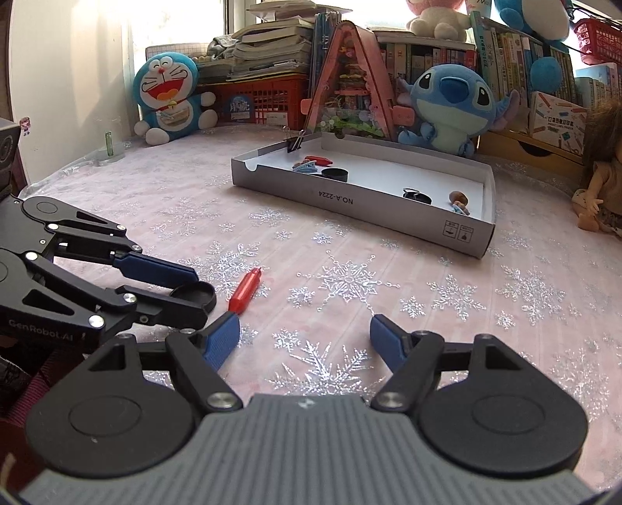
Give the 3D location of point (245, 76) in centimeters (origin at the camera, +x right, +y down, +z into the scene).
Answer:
(-14.5, -40.4, 59.1)

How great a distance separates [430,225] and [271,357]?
17.3cm

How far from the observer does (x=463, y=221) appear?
0.714ft

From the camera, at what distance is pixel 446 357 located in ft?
0.266

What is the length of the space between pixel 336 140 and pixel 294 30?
0.924ft

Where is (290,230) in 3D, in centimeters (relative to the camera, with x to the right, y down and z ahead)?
(-1.5, -1.5, 26.1)

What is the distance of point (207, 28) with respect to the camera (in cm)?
70.1

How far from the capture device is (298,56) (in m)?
0.522

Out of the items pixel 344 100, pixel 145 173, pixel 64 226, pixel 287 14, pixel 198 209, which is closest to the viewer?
pixel 64 226

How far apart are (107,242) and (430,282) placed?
0.754 feet

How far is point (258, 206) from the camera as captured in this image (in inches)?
11.94

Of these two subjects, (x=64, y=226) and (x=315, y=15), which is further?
(x=315, y=15)

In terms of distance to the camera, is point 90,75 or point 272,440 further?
point 90,75

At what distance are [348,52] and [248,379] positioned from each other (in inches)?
19.42

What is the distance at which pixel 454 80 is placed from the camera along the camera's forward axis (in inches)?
13.47

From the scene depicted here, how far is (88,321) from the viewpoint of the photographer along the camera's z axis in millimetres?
97

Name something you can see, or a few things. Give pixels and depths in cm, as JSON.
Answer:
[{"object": "binder clip", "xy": [294, 142], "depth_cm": 42.7}, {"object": "Doraemon plush", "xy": [171, 97], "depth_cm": 58.6}, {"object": "white box tray", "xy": [362, 206], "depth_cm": 26.6}]

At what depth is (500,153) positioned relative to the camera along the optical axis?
1.411 ft
